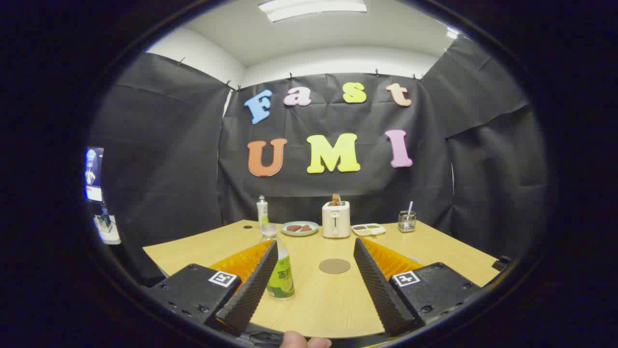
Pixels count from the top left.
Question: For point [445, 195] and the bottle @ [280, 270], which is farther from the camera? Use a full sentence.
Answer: Between point [445, 195] and the bottle @ [280, 270], the object deeper in the scene is point [445, 195].

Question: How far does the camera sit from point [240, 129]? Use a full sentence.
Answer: The estimated depth of point [240, 129] from the camera is 114.5 cm.

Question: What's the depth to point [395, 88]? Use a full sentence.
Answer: The range from the camera to point [395, 88] is 95.8 cm.

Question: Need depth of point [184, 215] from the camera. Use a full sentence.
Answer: Point [184, 215] appears at a camera distance of 73.3 cm.

